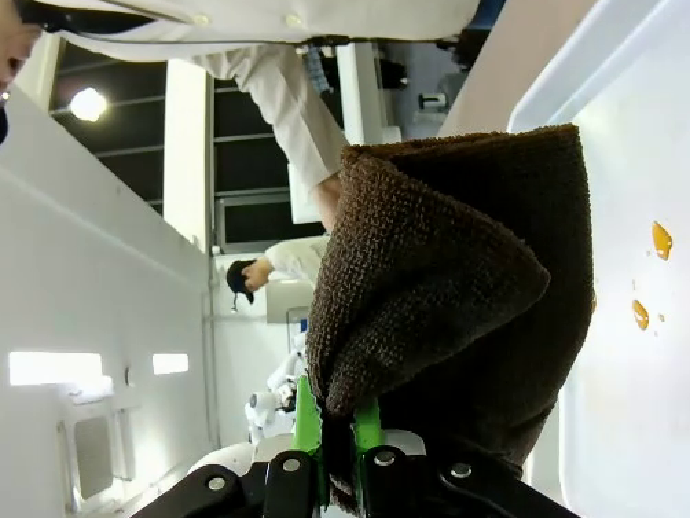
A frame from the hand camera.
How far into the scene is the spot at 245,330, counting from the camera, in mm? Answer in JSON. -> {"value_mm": 5636}
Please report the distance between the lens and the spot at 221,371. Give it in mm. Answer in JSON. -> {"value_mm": 5478}
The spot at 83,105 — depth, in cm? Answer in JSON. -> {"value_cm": 415.0}
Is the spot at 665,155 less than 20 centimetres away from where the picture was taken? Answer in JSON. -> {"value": false}
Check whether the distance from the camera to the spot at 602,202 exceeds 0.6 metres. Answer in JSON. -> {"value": false}
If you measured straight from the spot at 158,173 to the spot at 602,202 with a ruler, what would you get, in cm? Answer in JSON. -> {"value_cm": 560.4}
